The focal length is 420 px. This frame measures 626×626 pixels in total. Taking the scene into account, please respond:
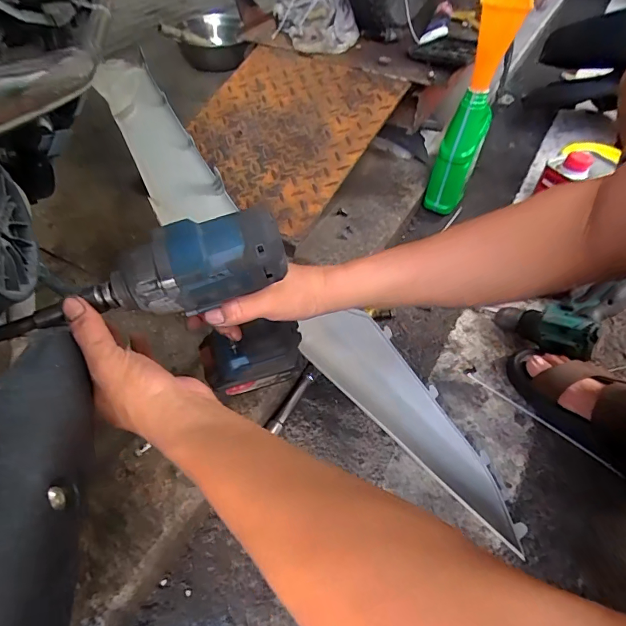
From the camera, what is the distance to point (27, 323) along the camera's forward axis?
328mm

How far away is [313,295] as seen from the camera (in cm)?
39.3

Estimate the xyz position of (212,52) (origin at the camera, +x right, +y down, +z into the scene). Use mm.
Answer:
(-260, -663, 1113)

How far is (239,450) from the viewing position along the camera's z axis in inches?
9.05

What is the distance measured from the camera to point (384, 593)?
14.5 cm

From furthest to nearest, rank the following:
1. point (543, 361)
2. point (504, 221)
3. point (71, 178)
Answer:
point (71, 178) > point (543, 361) > point (504, 221)

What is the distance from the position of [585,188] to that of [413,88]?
2.083 ft

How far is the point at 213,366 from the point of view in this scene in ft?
1.552

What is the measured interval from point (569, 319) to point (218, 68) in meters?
1.054

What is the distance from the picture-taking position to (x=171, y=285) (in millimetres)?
304

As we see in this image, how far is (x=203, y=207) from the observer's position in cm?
67.1

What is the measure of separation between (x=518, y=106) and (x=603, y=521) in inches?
39.61

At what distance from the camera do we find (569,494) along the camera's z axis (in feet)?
1.720

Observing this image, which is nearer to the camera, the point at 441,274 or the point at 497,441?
the point at 441,274

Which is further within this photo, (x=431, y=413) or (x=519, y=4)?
(x=519, y=4)

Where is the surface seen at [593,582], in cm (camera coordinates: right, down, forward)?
(30.2, 29.3, 44.6)

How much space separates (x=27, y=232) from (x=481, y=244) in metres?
0.393

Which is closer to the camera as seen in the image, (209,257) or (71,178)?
(209,257)

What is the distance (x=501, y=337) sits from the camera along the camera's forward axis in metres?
0.679

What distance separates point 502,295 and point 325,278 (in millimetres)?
160

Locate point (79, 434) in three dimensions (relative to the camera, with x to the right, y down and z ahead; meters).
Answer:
(-0.142, 0.074, 0.241)

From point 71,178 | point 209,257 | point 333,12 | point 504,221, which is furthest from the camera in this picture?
point 333,12

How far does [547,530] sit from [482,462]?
3.86 inches
